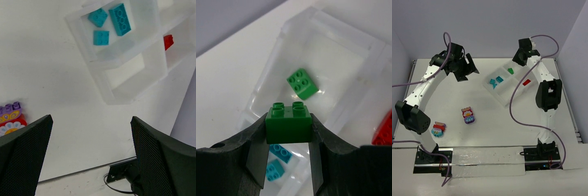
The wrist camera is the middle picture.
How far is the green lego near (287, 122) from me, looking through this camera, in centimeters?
Roughly 12.0 cm from the viewpoint.
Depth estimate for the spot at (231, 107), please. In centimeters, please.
The depth is 34.7 cm.
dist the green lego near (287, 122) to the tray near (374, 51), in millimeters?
Looks like 149 mm.
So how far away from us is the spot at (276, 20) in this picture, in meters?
Roughly 0.283 m.
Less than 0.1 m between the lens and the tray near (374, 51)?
No
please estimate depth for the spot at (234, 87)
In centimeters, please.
That's 33.6 cm.
